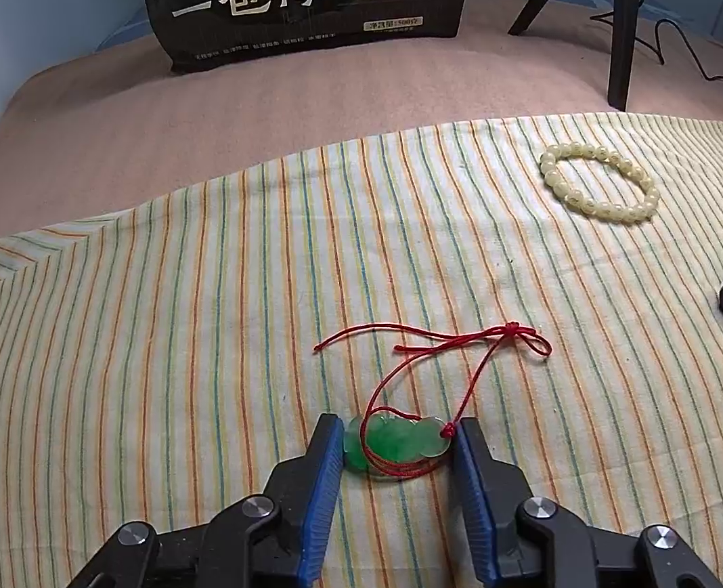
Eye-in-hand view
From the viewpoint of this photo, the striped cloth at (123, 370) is 13.2 cm away.
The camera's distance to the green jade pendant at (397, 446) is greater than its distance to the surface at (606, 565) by 5.5 cm.
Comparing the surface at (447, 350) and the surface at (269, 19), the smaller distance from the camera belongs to the surface at (447, 350).
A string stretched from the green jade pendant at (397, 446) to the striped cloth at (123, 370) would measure 10.0 cm.
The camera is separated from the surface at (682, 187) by 17.3 cm.
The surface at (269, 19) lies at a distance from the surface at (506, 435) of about 29.6 cm.
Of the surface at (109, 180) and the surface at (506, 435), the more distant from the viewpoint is the surface at (109, 180).
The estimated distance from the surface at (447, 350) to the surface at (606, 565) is 8.5 cm.
